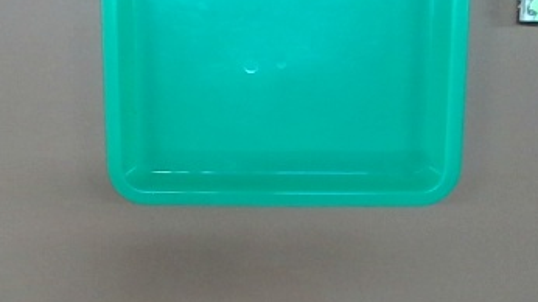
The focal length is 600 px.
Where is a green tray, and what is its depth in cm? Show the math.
Position in the image: (285, 55)
Opposite edges: (104, 60), (465, 60)
Apparent size = 465 - 104 = 361 px
Actual size ~ 32.7 cm
Depth = focal length * actual size / apparent size = 600 * 32.7 / 361 = 54.3 cm
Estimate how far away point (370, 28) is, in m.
0.569
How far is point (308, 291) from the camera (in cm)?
61.3
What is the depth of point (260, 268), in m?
0.611
